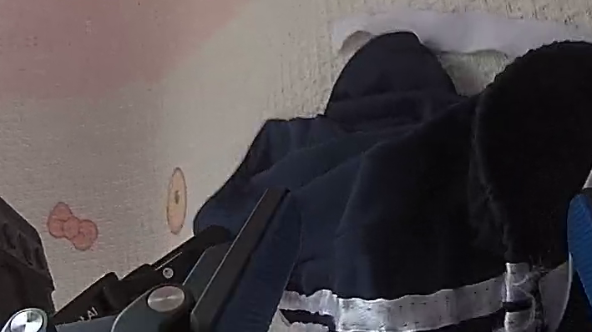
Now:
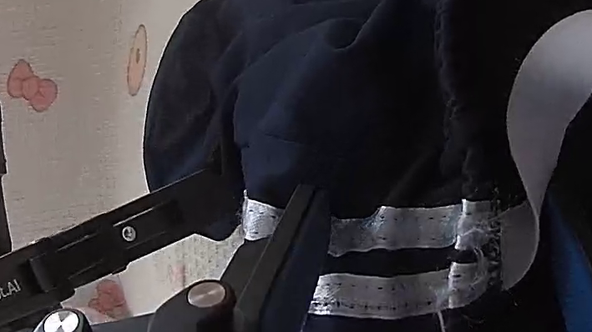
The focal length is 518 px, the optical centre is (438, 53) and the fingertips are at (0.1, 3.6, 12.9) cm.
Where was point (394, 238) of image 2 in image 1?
[457, 313]
